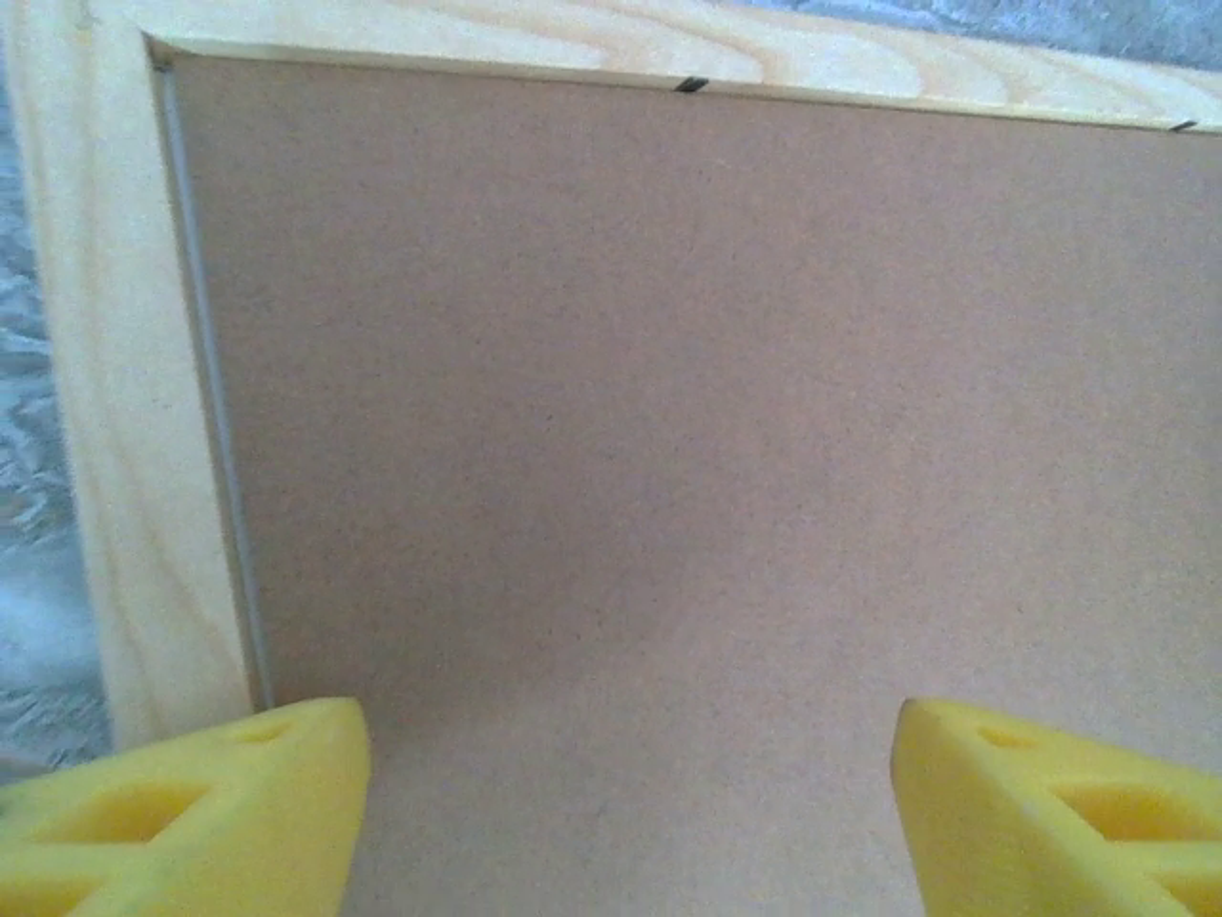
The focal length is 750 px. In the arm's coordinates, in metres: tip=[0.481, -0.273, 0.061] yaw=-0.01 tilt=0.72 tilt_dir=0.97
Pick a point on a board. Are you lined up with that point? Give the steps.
Board: pixel (669, 383)
Going straight down, the gripper lands at: (538, 696)
Gap right in the picture ≈ 0.024 m
Gap up in the picture ≈ 0.054 m
Picture right, in the arm's axes = (cos(yaw), sin(yaw)) = (cos(-0.01), sin(-0.01)) = (1.000, -0.010)
Picture up, in the arm's axes = (-sin(yaw), cos(yaw)) = (0.010, 1.000)
Move = gap right × picture right + gap up × picture up = 0.024 × (1.000, -0.010) + 0.054 × (0.010, 1.000) = (0.025, 0.054) m
Target = tip + move = (0.481, -0.273) + (0.025, 0.054) = (0.506, -0.219) m
Length of the move = √(0.025² + 0.054²) = 0.060 m
Lined up (within 0.02 m)? 0.060 ≥ 0.02, so no
